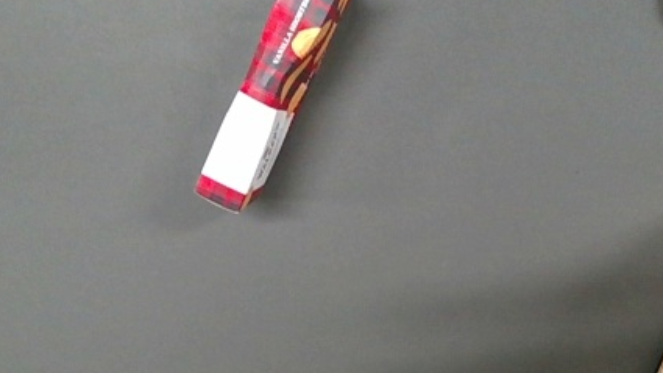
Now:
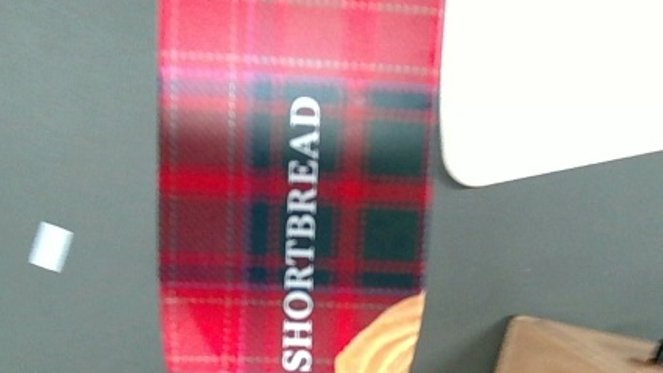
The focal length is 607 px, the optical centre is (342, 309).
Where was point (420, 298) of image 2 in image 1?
moved
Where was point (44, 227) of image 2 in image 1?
hidden
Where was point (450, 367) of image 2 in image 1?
[660, 236]
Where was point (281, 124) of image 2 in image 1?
out of view
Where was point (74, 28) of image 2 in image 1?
out of view
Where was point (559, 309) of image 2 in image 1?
out of view
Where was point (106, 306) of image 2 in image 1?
[330, 146]
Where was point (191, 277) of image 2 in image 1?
moved
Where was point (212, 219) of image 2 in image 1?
moved
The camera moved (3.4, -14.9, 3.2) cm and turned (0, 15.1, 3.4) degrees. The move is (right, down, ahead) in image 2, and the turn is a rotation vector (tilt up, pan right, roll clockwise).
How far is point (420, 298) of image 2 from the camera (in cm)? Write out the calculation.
Same point in image 1: it moved, so can't triangulate
Depth by eye ~ 9.9 cm
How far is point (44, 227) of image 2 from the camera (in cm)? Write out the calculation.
Same point in image 1: hidden, so can't triangulate
Depth by eye ~ 49.7 cm
